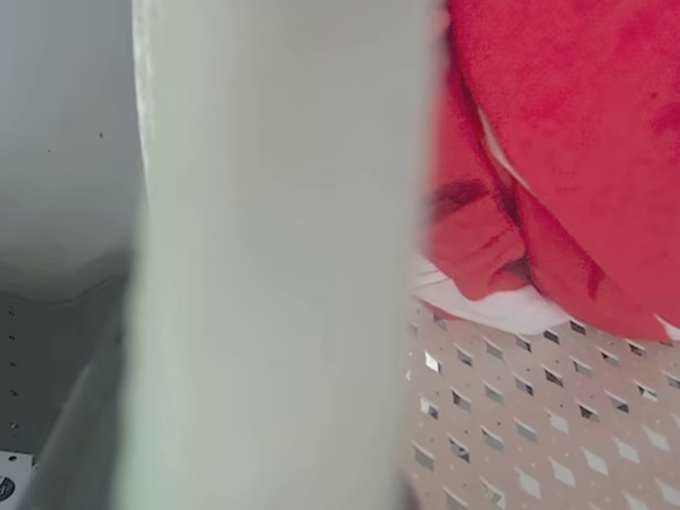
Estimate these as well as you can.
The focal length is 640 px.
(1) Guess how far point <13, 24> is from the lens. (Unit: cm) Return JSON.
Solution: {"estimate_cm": 37.5}
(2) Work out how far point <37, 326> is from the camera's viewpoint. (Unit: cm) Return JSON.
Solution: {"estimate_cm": 44.2}
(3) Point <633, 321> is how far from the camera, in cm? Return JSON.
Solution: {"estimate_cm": 23.4}
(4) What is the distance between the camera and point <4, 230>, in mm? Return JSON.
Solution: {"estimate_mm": 448}
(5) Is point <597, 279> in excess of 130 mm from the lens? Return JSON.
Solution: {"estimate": true}
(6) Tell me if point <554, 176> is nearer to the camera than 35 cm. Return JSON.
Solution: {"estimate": true}
